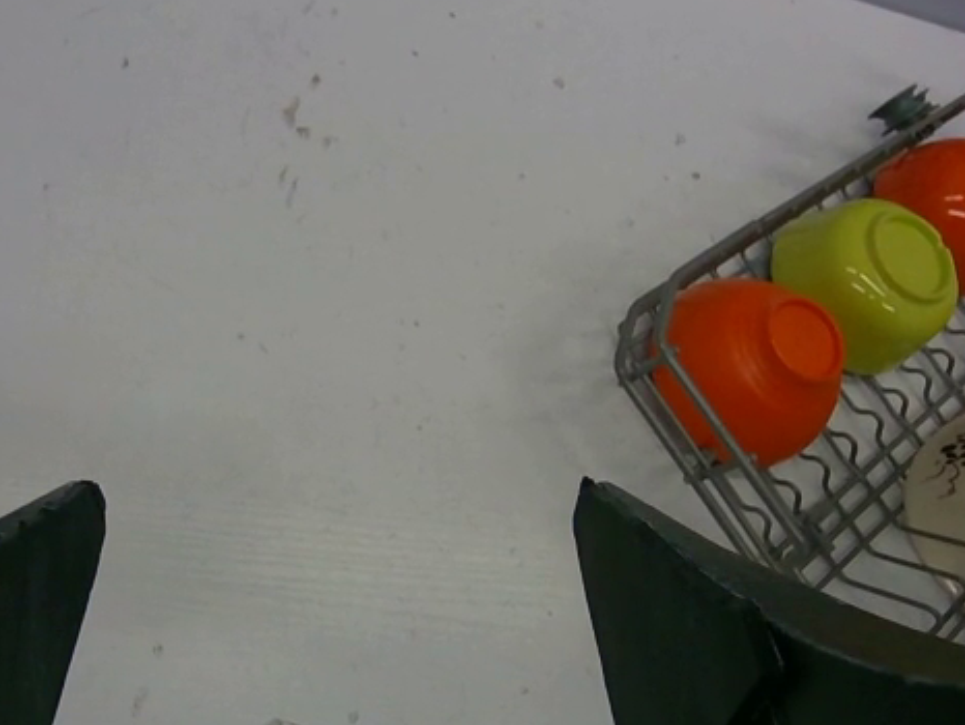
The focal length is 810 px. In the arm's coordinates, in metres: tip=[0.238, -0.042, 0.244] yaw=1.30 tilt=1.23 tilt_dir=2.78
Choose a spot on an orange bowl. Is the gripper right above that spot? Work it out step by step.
Orange bowl: at (761, 351)
Spot straight below the gripper: (216, 646)
Error right in the image ~ 0.259 m
Error up in the image ~ 0.146 m
Image right, in the arm's axes = (cos(yaw), sin(yaw)) = (cos(1.30), sin(1.30)) = (0.267, 0.964)
Image up, in the arm's axes = (-sin(yaw), cos(yaw)) = (-0.964, 0.267)
Move = error right * image right + error up * image up = 0.259 * (0.267, 0.964) + 0.146 * (-0.964, 0.267) = (-0.072, 0.289) m
Target = tip + move = (0.238, -0.042) + (-0.072, 0.289) = (0.166, 0.247) m
Distance to move = sqrt((-0.072)**2 + 0.289**2) = 0.298 m
Lined up (within 0.02 m)? 0.298 >= 0.02, so no
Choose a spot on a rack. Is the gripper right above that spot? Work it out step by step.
Rack: at (814, 516)
Spot straight below the gripper: (216, 646)
Error right in the image ~ 0.331 m
Error up in the image ~ 0.077 m
Image right, in the arm's axes = (cos(yaw), sin(yaw)) = (cos(1.30), sin(1.30)) = (0.267, 0.964)
Image up, in the arm's axes = (-sin(yaw), cos(yaw)) = (-0.964, 0.267)
Move = error right * image right + error up * image up = 0.331 * (0.267, 0.964) + 0.077 * (-0.964, 0.267) = (0.014, 0.340) m
Target = tip + move = (0.238, -0.042) + (0.014, 0.340) = (0.252, 0.298) m
Distance to move = sqrt(0.014**2 + 0.340**2) = 0.340 m
Lined up (within 0.02 m)? 0.340 >= 0.02, so no
